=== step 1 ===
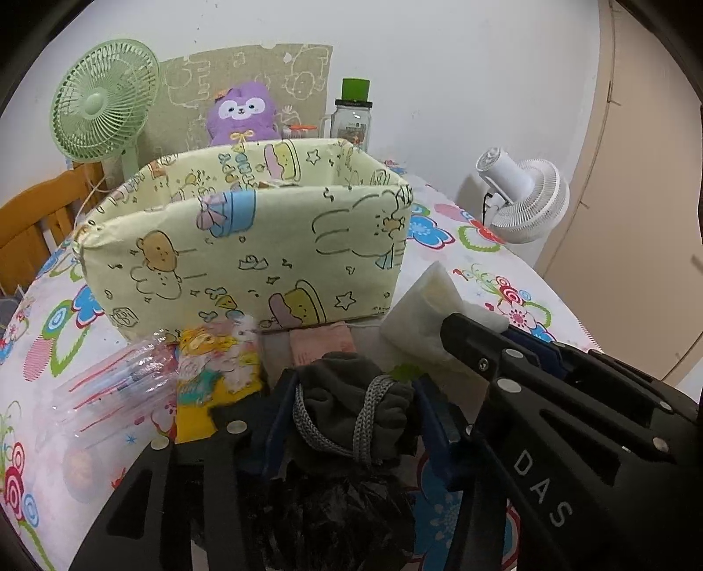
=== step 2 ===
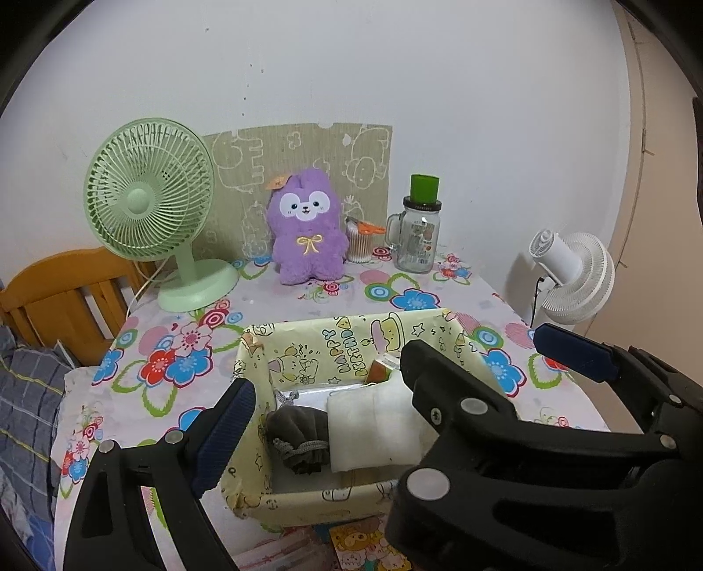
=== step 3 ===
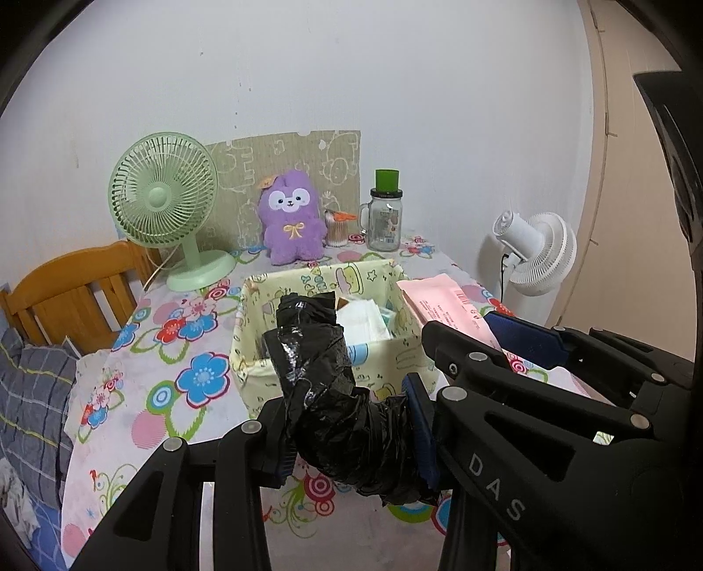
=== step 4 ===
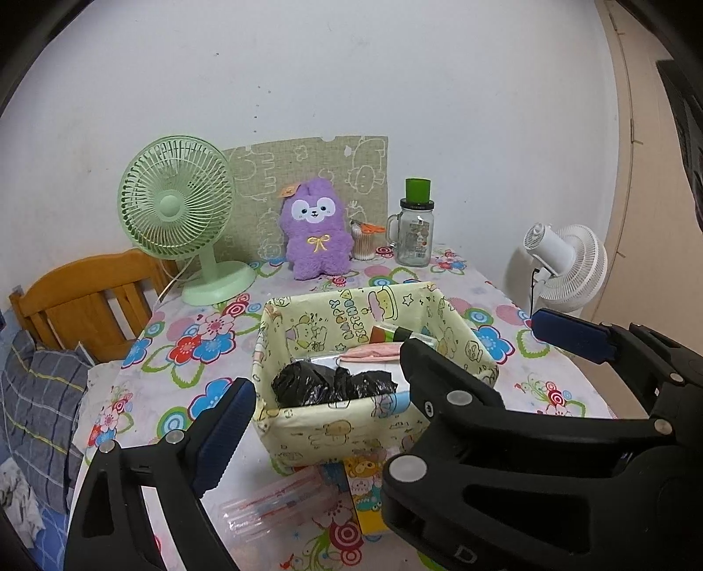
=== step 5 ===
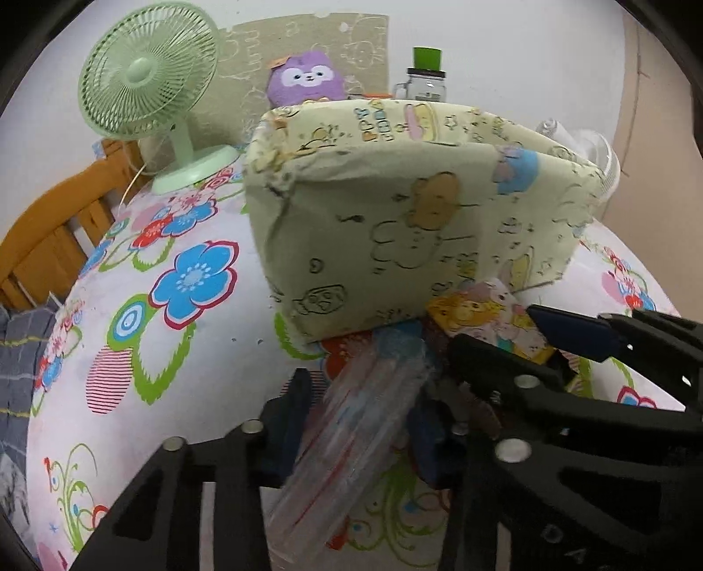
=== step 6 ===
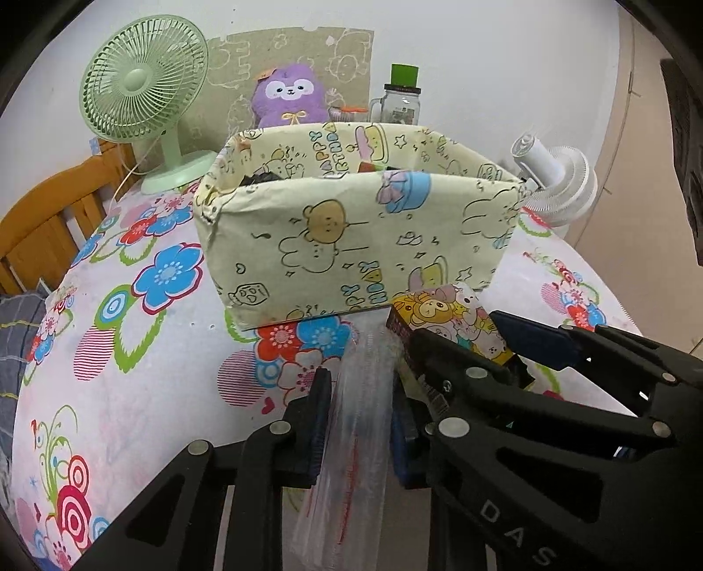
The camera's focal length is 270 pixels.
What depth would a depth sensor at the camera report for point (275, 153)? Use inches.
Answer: around 8.2 inches
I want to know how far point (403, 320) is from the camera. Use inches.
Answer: around 5.0 inches
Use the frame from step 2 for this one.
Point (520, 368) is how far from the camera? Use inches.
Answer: around 12.2 inches
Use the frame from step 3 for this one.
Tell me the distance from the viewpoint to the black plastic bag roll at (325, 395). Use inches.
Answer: around 2.9 inches
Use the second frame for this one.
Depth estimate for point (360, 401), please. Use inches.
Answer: around 8.1 inches
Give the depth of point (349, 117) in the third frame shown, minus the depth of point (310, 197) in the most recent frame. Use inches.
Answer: 17.0 inches
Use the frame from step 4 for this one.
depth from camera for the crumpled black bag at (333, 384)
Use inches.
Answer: around 8.8 inches
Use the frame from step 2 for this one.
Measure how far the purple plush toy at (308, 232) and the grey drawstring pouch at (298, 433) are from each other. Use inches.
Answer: around 13.3 inches
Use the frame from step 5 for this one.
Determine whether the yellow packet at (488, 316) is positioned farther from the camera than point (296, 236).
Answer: yes
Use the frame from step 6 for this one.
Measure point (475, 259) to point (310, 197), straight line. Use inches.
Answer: around 4.8 inches
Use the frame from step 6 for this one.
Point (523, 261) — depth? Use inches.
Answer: around 9.5 inches
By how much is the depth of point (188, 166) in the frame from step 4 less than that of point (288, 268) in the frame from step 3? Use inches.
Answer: 9.4 inches
